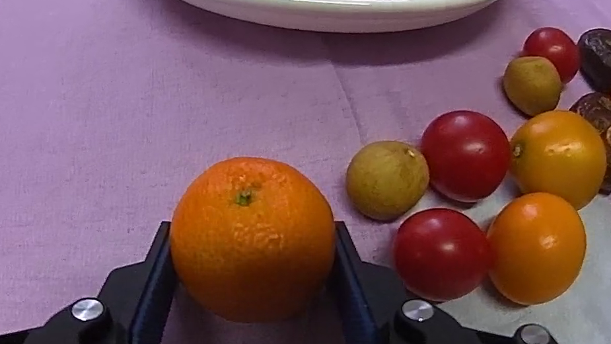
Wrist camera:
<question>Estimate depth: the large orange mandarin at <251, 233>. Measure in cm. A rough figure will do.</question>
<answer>Estimated at 9 centimeters.</answer>
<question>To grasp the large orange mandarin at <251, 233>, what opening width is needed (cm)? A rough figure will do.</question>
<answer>Somewhere near 4 centimeters.</answer>
